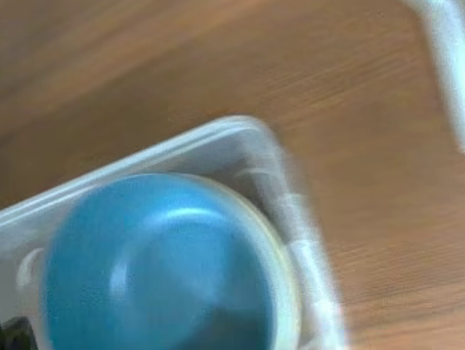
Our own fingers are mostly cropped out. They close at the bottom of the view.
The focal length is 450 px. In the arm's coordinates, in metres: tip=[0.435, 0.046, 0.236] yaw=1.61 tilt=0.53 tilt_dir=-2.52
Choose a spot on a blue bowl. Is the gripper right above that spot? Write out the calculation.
Blue bowl: at (168, 299)
Spot straight below the gripper: (354, 229)
Offset right in the image ≈ -0.138 m
Offset up in the image ≈ -0.058 m
Image right, in the arm's axes = (cos(yaw), sin(yaw)) = (cos(1.61), sin(1.61)) = (-0.039, 0.999)
Image up, in the arm's axes = (-sin(yaw), cos(yaw)) = (-0.999, -0.039)
Move = offset right * image right + offset up * image up = -0.138 * (-0.039, 0.999) + (-0.058) * (-0.999, -0.039) = (0.063, -0.136) m
New position = tip + move = (0.435, 0.046) + (0.063, -0.136) = (0.498, -0.090) m
Length of the move = sqrt(0.063^2 + (-0.136)^2) = 0.150 m
Lined up (within 0.02 m)? 0.150 >= 0.02, so no
